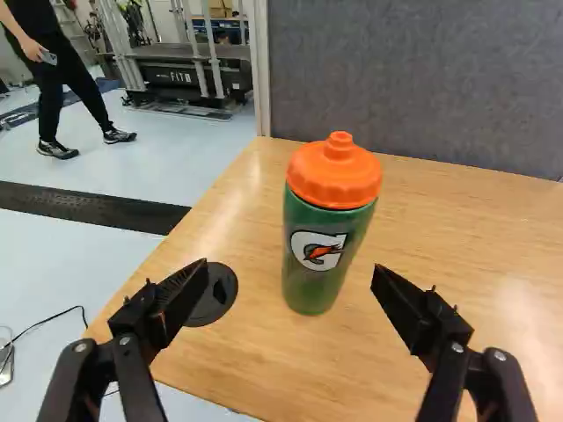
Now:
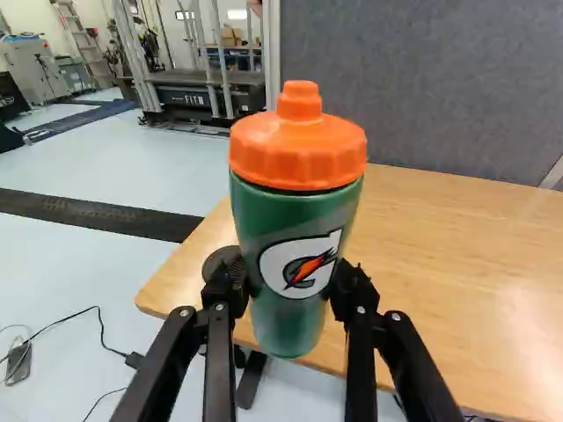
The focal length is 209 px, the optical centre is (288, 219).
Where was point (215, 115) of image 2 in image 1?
[203, 94]
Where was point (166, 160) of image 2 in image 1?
[153, 145]
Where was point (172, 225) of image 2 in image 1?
[157, 216]
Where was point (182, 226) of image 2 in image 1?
[167, 216]
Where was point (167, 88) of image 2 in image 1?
[151, 64]
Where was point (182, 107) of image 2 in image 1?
[168, 86]
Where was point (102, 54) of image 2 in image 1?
[82, 29]
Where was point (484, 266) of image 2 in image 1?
[509, 286]
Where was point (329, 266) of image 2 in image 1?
moved
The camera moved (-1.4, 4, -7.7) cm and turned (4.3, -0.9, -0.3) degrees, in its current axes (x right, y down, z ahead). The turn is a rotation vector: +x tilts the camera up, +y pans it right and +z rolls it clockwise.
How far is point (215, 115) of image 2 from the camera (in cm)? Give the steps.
In image 1: (203, 94)
Lens distortion: small
Corrected for the turn = (203, 94) rotated by (-4.3, 0.9, 0.3) degrees = (211, 115)
Parallax in x = 211 - 215 = -4 px, too small to triangulate
Estimated depth ≈ 246.8 cm
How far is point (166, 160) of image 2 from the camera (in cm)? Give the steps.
In image 1: (153, 145)
Lens distortion: small
Corrected for the turn = (153, 145) rotated by (-4.3, 0.9, 0.3) degrees = (161, 162)
Parallax in x = 161 - 166 = -5 px, too small to triangulate
Estimated depth ≈ 221.5 cm
